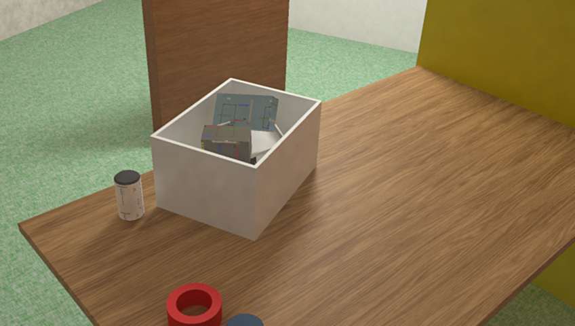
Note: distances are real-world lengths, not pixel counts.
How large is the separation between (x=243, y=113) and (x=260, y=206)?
291 mm

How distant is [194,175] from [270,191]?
0.197 metres

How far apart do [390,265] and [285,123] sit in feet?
1.815

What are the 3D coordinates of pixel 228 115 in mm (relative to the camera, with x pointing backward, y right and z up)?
(-1611, -162, 132)

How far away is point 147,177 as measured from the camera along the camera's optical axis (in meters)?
1.685

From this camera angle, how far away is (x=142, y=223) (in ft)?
4.951

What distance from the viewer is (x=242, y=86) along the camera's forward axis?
5.726ft

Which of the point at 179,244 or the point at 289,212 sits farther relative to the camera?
the point at 289,212

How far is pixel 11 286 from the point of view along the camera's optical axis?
2.265m

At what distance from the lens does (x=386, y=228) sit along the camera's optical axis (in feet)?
5.045

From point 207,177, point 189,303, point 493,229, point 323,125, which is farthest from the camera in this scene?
point 323,125

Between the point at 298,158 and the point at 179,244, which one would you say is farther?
the point at 298,158

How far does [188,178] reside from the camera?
1467mm

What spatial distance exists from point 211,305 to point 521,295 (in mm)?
1591

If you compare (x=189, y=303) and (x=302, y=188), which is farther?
(x=302, y=188)

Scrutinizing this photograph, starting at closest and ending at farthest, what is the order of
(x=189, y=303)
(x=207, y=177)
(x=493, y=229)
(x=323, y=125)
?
(x=189, y=303) → (x=207, y=177) → (x=493, y=229) → (x=323, y=125)

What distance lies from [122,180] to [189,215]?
0.197 meters

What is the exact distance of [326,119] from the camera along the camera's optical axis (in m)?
2.026

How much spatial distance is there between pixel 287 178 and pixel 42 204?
1.612 metres

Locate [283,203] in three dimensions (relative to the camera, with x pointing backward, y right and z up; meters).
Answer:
(-1.591, -0.012, -0.110)

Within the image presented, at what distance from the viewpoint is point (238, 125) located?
1594 millimetres

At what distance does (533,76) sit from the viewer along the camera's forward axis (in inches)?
82.78

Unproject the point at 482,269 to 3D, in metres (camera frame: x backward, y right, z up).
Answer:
(-1.422, 0.476, -0.259)
